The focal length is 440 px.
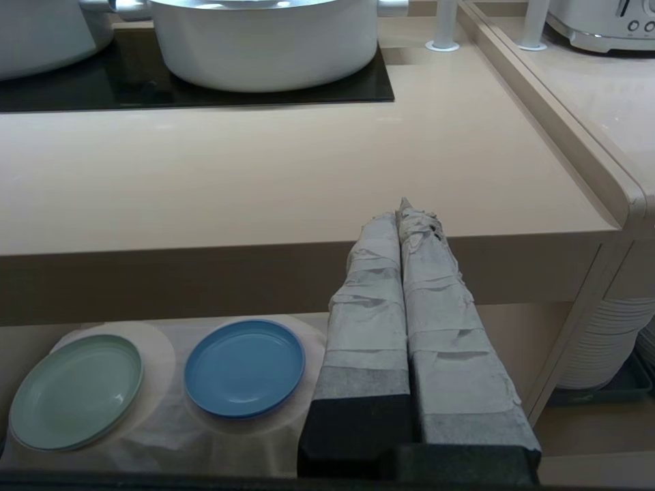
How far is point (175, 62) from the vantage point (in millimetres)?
590

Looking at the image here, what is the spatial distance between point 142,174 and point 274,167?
13.0 centimetres

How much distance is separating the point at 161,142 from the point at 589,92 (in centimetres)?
55.0

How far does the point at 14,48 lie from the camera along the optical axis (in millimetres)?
613

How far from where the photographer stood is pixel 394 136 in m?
0.489

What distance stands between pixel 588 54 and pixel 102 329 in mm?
941

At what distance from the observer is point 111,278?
382 millimetres

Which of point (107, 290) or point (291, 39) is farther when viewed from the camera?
point (291, 39)

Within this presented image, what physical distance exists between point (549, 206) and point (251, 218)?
265 millimetres

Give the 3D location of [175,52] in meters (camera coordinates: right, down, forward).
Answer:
(-0.194, -0.247, 0.579)

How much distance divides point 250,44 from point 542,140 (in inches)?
13.88

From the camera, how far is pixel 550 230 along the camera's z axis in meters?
0.357

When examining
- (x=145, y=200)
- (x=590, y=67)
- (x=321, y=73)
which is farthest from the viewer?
(x=590, y=67)

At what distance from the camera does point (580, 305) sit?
430mm

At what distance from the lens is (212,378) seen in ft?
2.400

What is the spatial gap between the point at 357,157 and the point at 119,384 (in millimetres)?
557

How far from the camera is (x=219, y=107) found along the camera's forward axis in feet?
1.851

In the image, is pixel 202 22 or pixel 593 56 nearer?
pixel 202 22

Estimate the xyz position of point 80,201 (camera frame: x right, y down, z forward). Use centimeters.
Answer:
(-22.6, -4.0, 42.2)

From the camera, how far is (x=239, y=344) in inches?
30.66

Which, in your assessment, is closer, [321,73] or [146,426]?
[321,73]

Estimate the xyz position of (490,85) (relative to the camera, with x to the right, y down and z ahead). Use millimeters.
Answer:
(224, -219, 586)

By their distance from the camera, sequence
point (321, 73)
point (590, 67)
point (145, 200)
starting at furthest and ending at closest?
1. point (590, 67)
2. point (321, 73)
3. point (145, 200)
